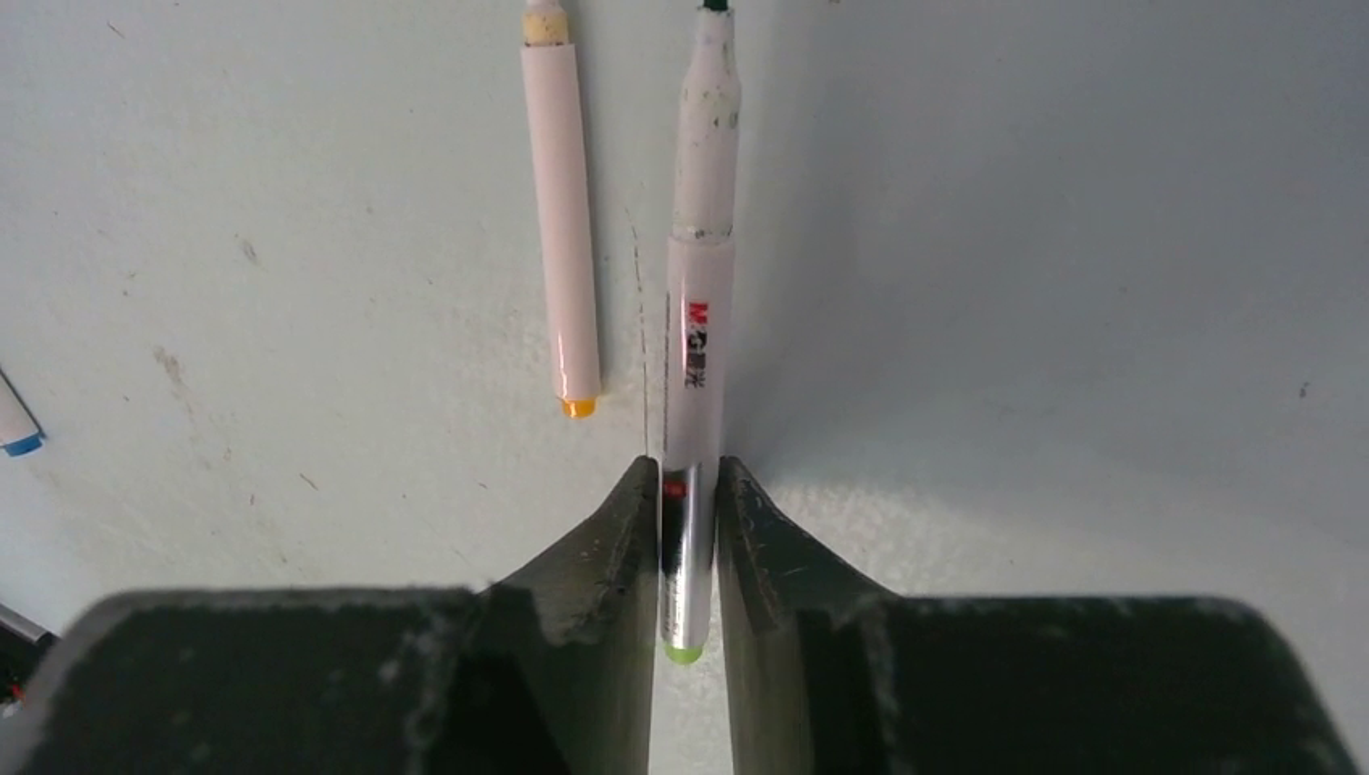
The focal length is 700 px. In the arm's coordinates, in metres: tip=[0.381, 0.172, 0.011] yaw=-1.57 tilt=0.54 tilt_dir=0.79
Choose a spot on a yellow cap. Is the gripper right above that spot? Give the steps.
Yellow cap: at (577, 410)
Going straight down, the gripper lands at: (695, 460)
Error right in the picture ≈ -0.023 m
Error up in the picture ≈ 0.012 m
Picture right, in the arm's axes = (cos(yaw), sin(yaw)) = (cos(-1.57), sin(-1.57)) = (0.001, -1.000)
Picture up, in the arm's axes = (-sin(yaw), cos(yaw)) = (1.000, 0.001)
Move = error right × picture right + error up × picture up = -0.023 × (0.001, -1.000) + 0.012 × (1.000, 0.001) = (0.012, 0.023) m
New position = tip + move = (0.381, 0.172) + (0.012, 0.023) = (0.393, 0.195) m
Distance to move = √(0.012² + 0.023²) = 0.026 m
Lined up (within 0.02 m)? 0.026 ≥ 0.02, so no
